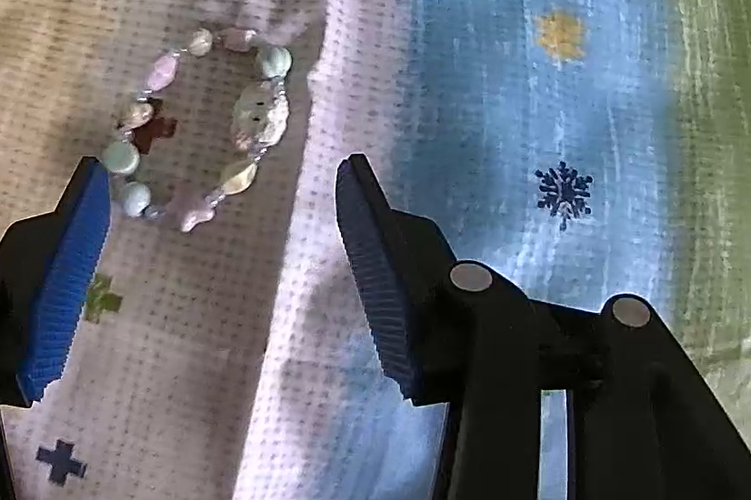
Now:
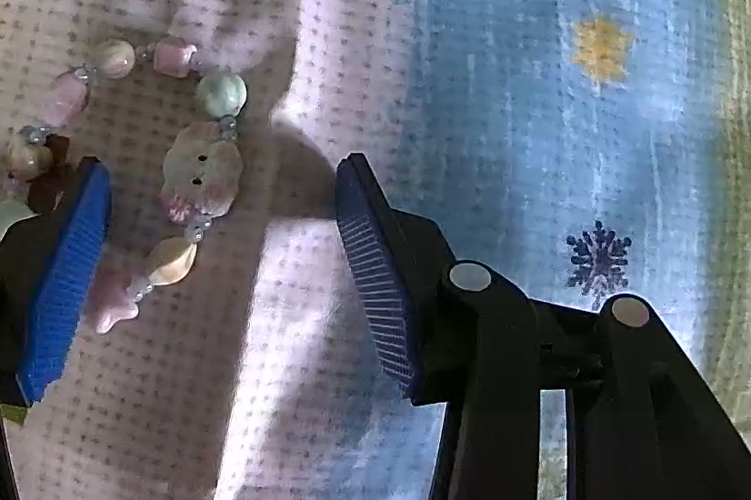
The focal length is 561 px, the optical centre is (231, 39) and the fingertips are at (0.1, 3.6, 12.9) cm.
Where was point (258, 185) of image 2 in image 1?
[299, 123]
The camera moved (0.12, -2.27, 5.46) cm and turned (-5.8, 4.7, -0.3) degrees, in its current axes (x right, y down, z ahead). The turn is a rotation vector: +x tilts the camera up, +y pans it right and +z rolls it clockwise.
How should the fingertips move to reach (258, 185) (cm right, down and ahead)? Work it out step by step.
In image 1: (299, 123)
Lens distortion: small
Corrected for the turn = (299, 123) rotated by (5.8, -4.7, 0.3) degrees = (252, 65)
Parallax in y = 65 - 185 = -120 px
Pixels from centre = 65 - 39 = 26 px
Depth = (focal length * move down - pixels from centre * move ahead) / parallax = (561 * (-2.27) - 26 * 5.46) / (-120) = (-1273.47 - 141.96) / (-120) = -1415.43 / (-120) = 11.8 cm
Right of the camera = (x - centre x) * depth / focal length = (258 - 231) * 11.8 / 561 = 0.6 cm
Down from the camera = (y - centre y) * depth / focal length = (185 - 39) * 11.8 / 561 = 3.1 cm
From the fingertips = (right, down, depth) - fingertips = (0.6, 3.1, 11.8) - (0.1, 3.6, 12.9) = (0.5, -0.5, -1.1) cm
Between the fingers? yes
